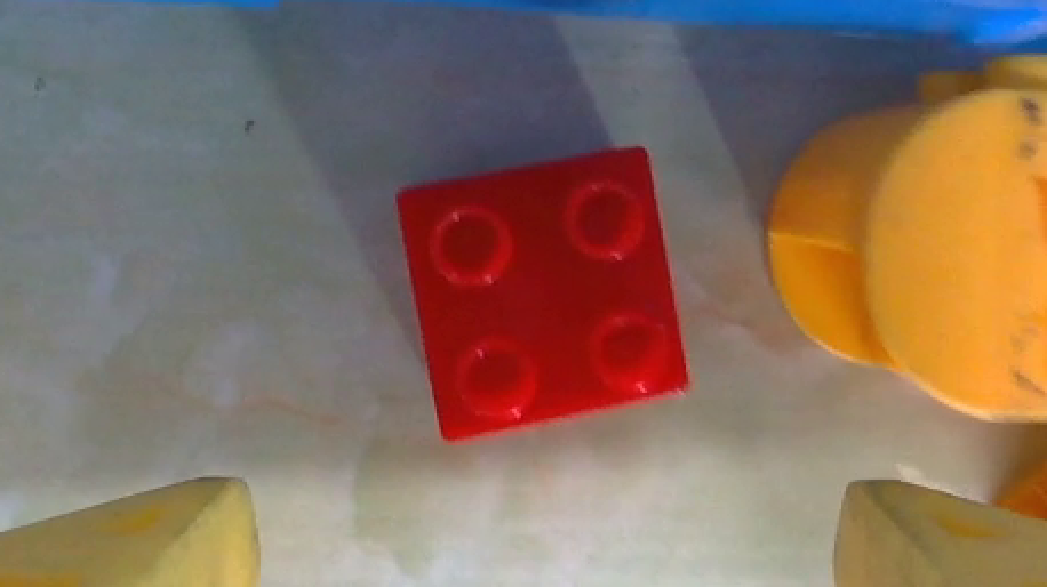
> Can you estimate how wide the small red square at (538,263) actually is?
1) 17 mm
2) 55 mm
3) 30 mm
3)
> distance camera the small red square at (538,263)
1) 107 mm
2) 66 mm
1)
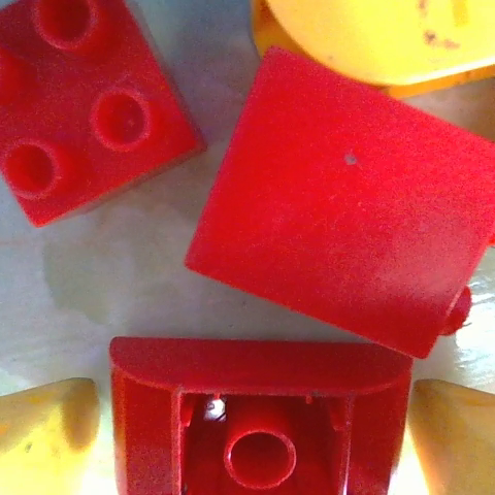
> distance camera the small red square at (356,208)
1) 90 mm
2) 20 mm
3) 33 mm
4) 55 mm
4)
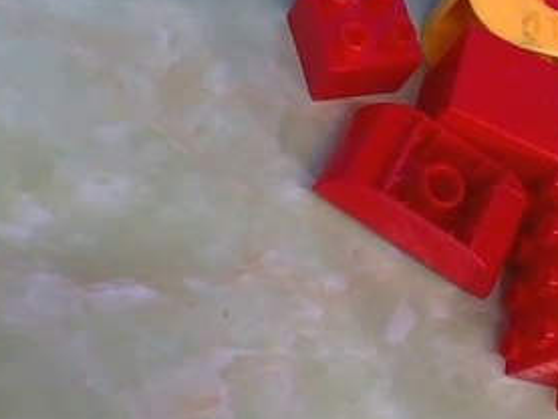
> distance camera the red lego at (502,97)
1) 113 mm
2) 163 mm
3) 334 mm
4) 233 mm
4)
